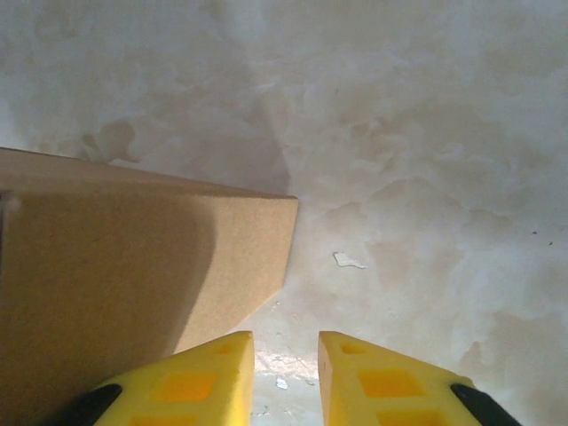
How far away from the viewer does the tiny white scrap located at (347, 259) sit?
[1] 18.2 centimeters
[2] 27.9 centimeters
1
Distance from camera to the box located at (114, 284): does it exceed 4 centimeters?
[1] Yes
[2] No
1
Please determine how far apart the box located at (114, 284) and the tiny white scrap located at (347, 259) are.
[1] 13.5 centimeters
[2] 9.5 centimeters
1
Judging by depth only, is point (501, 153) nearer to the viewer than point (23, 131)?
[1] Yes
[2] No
1
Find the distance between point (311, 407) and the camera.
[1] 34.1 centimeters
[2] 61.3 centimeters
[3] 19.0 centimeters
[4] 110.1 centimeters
3
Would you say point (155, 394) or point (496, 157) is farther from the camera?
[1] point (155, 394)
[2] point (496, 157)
2
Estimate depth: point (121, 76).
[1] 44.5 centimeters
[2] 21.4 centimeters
2
